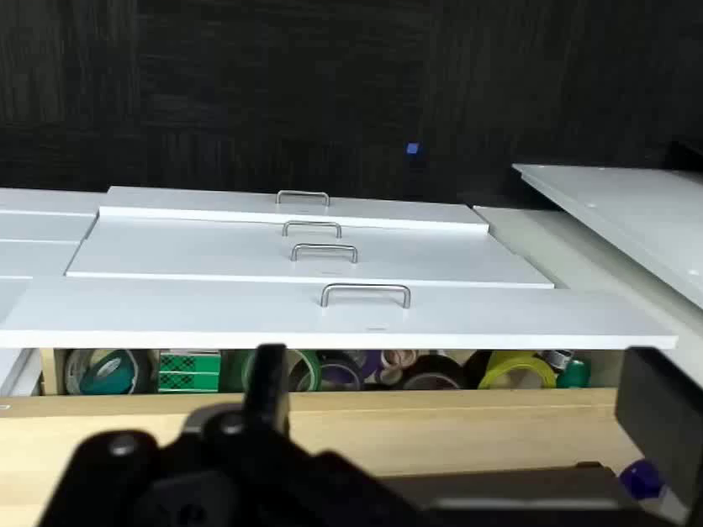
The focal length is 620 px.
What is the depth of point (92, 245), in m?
0.98
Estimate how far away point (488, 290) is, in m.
0.83
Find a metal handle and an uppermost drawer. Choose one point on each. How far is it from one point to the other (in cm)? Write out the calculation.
Metal handle: pixel (333, 287), depth ≈ 74.7 cm
Uppermost drawer: pixel (143, 202), depth ≈ 120.7 cm
Difference across the image ≈ 41.7 cm
Depth difference = 120.7 - 74.7 = 46.0 cm
Distance = √(difference across the image² + depth difference²) = √(41.7² + 46.0²) = 62.1 cm
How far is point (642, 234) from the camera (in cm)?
106.8
